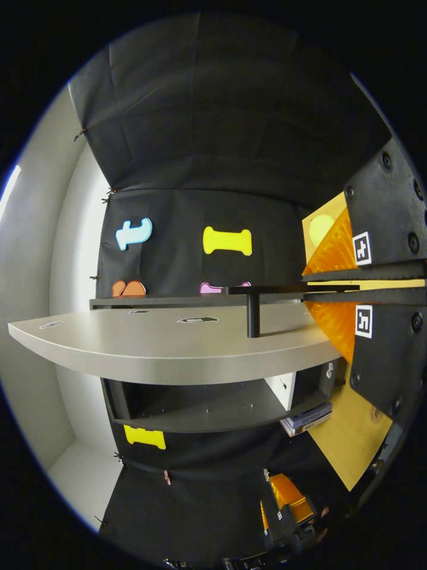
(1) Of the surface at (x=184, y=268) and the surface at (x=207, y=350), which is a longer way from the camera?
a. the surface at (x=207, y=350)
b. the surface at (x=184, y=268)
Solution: b
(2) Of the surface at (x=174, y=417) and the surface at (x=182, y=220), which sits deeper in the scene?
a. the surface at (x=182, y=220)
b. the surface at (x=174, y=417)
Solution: a
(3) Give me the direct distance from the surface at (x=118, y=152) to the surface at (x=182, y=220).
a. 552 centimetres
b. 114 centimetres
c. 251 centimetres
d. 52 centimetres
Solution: d
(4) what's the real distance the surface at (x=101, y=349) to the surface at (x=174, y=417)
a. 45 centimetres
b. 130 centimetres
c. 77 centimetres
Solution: a
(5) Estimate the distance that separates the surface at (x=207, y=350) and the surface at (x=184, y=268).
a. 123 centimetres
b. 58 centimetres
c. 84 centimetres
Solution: c
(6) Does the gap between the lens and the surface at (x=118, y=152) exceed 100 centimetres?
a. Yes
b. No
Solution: b
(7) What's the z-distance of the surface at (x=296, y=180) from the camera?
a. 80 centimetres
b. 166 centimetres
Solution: a
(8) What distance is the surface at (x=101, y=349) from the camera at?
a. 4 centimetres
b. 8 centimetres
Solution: b
